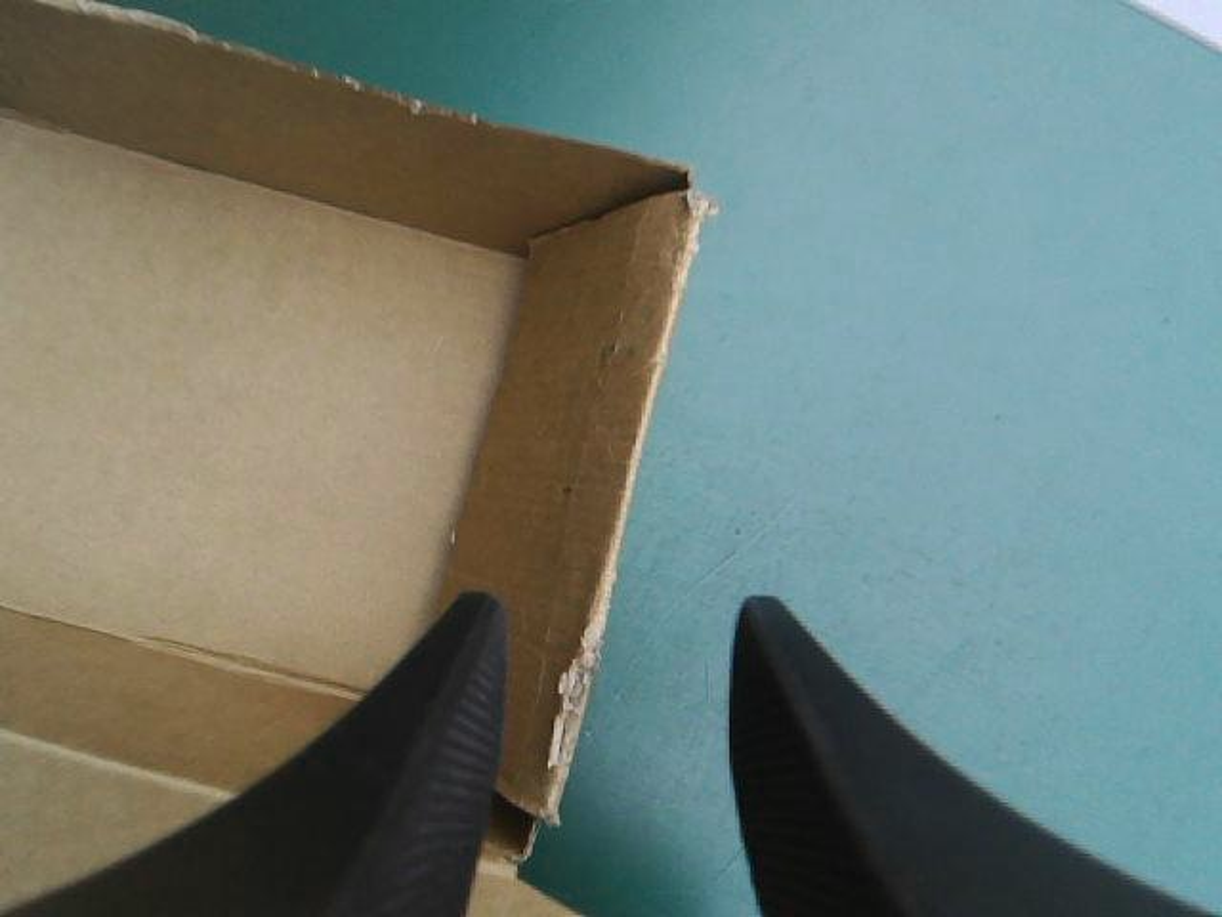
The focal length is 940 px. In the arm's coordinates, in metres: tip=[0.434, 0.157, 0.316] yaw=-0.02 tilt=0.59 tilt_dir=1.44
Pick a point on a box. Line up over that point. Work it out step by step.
Box: pixel (337, 329)
Going straight down, the gripper lands at: (557, 641)
Offset right in the picture ≈ -0.084 m
Offset up in the picture ≈ 0.108 m
Picture right, in the arm's axes = (cos(yaw), sin(yaw)) = (cos(-0.02), sin(-0.02)) = (1.000, -0.020)
Picture up, in the arm's axes = (-sin(yaw), cos(yaw)) = (0.020, 1.000)
Move = offset right · picture right + offset up · picture up = -0.084 · (1.000, -0.020) + 0.108 · (0.020, 1.000) = (-0.082, 0.110) m
New position = tip + move = (0.434, 0.157) + (-0.082, 0.110) = (0.352, 0.267) m
Distance to move = √((-0.082)² + 0.110²) = 0.137 m
Lined up already (within 0.02 m)? 0.137 ≥ 0.02, so no
